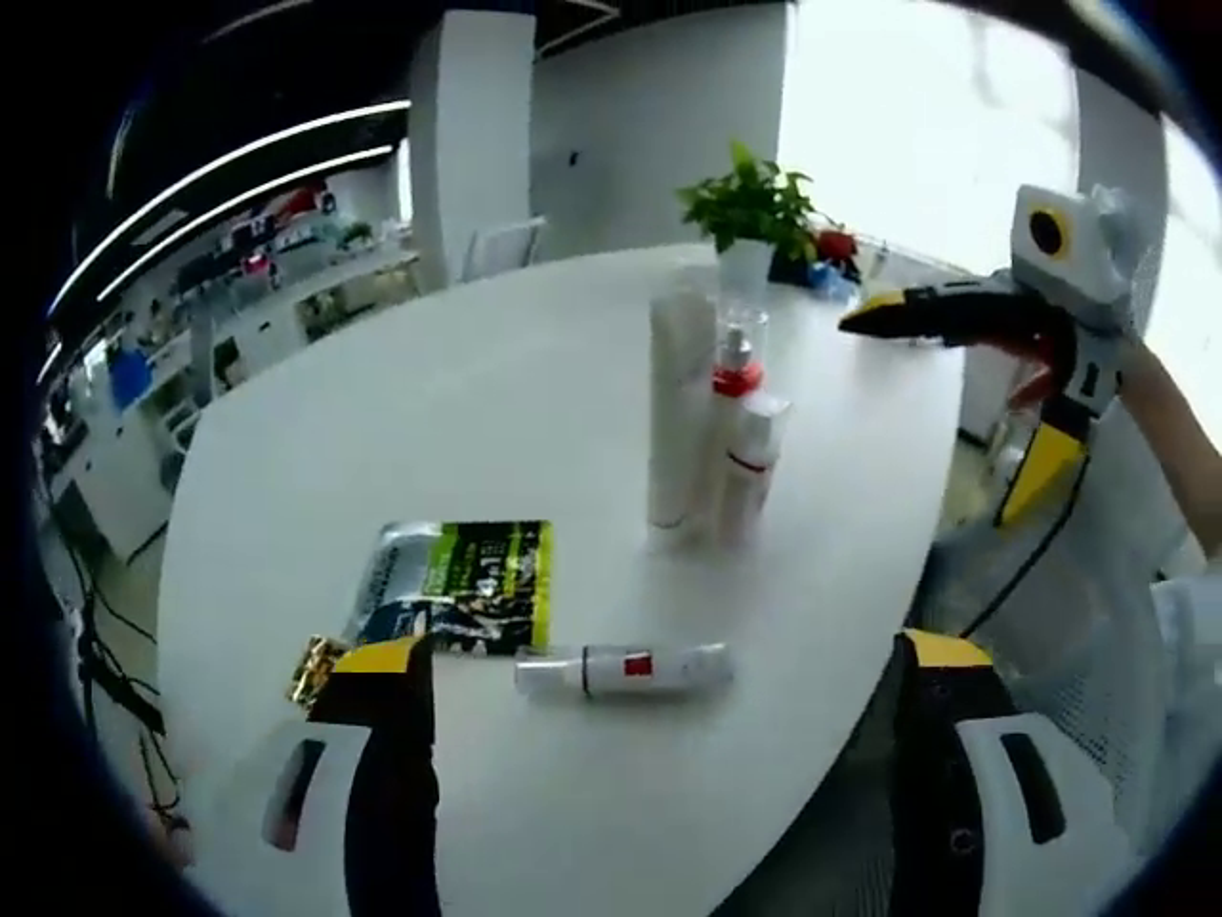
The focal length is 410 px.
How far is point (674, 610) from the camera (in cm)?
26.4
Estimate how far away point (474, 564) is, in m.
0.281
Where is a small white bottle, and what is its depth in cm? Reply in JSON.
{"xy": [753, 453], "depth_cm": 25.1}
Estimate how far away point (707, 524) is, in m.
0.319
